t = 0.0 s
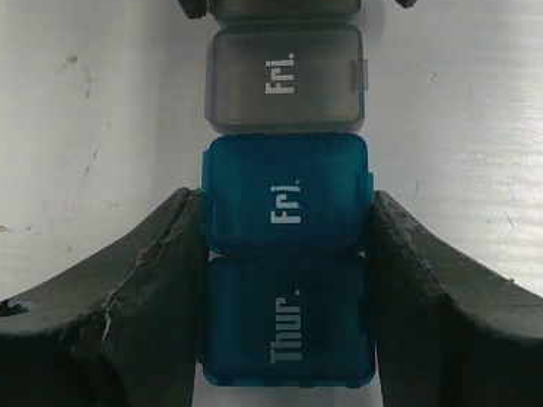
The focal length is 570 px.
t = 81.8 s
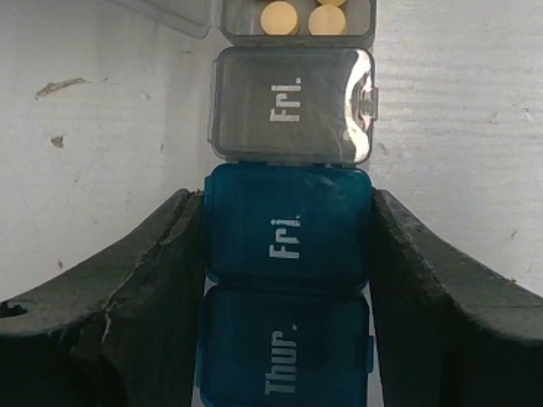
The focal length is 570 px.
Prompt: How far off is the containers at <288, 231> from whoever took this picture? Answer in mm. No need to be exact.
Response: 132

